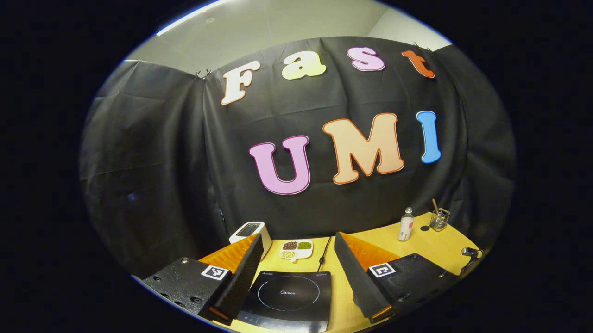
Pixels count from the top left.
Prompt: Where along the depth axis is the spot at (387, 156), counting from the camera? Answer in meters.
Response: 0.551 meters

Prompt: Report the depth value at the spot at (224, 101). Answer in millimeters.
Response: 676 millimeters

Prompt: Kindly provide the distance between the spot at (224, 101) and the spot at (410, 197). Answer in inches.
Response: 45.1 inches

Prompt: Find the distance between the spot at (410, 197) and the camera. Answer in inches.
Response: 22.4 inches

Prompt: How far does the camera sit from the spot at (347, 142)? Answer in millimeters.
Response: 569 millimeters

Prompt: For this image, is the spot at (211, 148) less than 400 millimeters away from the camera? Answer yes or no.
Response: no

